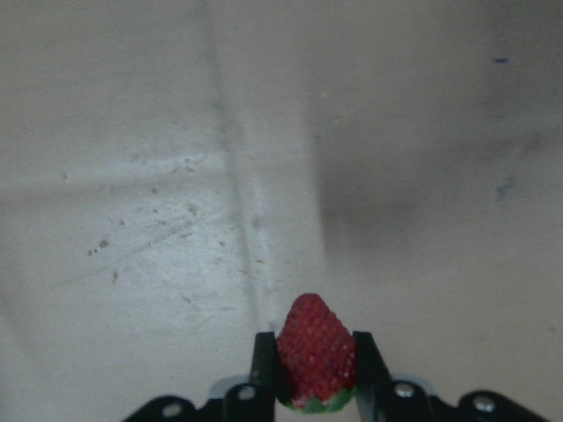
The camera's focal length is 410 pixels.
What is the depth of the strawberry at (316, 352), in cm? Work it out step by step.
Real size ≈ 2.6 cm
Edges: (279, 352), (354, 352)
Size in pixels = 354 − 279 = 75 px
Depth = focal length × real size / size in pixels = 410 × 2.6 / 75 = 14.2 cm
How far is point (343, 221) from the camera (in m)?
0.21
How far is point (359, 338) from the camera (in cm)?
14.9
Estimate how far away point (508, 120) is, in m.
0.19
